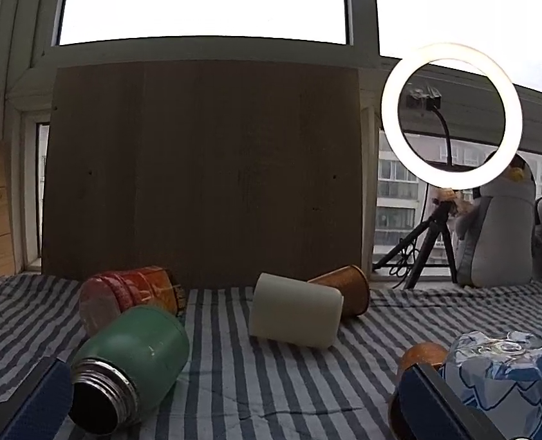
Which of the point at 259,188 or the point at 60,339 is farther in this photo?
the point at 259,188

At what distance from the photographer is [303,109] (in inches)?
25.99

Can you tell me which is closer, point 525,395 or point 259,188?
point 525,395

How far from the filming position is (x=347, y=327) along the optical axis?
1.624ft

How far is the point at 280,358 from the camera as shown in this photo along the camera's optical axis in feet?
1.303

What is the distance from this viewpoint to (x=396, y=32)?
0.739 metres

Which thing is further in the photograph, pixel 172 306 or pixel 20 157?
pixel 20 157

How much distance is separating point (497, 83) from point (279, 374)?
553mm

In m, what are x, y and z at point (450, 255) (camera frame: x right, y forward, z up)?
(0.357, 0.726, -0.066)

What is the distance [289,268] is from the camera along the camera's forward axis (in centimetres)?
64.4

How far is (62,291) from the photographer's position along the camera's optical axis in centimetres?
54.1

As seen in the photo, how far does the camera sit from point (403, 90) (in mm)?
660

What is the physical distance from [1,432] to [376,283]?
74.5 centimetres

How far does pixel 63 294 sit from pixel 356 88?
23.47 inches

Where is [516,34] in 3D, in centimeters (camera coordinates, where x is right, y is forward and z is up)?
(61.8, 77.0, 46.7)

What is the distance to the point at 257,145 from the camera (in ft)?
2.131

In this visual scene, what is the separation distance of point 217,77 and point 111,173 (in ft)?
0.803
